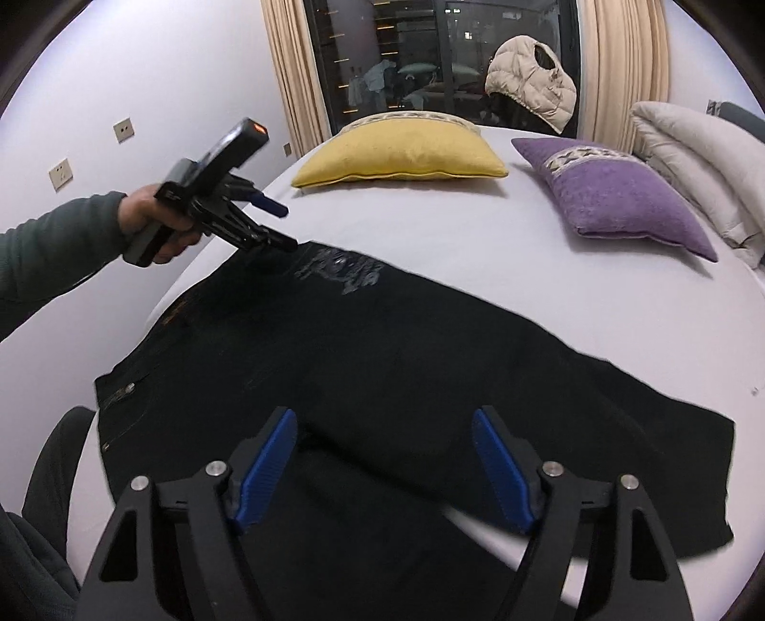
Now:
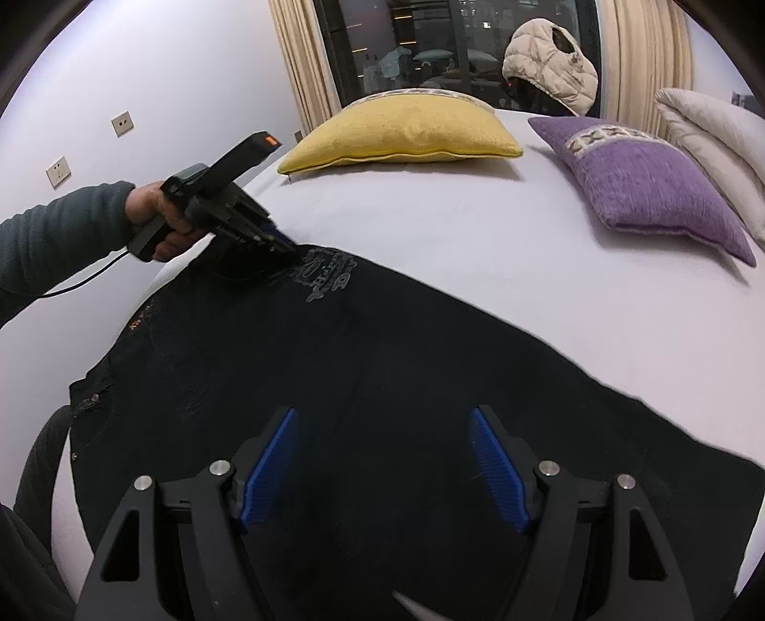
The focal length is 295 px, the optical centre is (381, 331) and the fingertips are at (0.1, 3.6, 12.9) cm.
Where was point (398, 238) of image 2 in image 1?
[409, 246]
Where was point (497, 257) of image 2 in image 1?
[490, 261]
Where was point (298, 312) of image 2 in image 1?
[323, 305]
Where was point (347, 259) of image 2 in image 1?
[374, 261]
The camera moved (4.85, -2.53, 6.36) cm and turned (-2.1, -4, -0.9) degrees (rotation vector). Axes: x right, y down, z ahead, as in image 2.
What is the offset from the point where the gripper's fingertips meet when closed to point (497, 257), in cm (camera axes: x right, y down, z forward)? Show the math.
In image 1: (490, 261)
Lens distortion: too large to triangulate
Depth ≈ 27.6 cm
Right of the camera ≈ 11.8 cm
Down from the camera ≈ -7.5 cm
Offset = (right, down, depth) - fingertips = (11.8, -7.5, 27.6) - (0.1, 3.6, 12.9) = (11.7, -11.1, 14.7) cm
If I closed now, would that point be between the fingertips? no
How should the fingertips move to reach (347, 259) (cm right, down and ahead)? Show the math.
In image 1: (374, 261)
Lens distortion: small
Without the rotation = (374, 261) rotated by (2.1, 4, 0.9) degrees = (396, 249)
Parallax in x = 396 - 347 = 49 px
Pixels from centre = 396 - 381 = 15 px
Depth = (focal length * move right - pixels from centre * move ahead) / parallax = (295 * 4.85 - 15 * 6.36) / 49 = (1430.75 - 95.4) / 49 = 1335.35 / 49 = 27.3 cm
Right of the camera ≈ -3.1 cm
Down from the camera ≈ -6.9 cm
Offset = (right, down, depth) - fingertips = (-3.1, -6.9, 27.3) - (0.1, 3.6, 12.9) = (-3.2, -10.5, 14.4) cm
If I closed now, would that point be between the fingertips? no
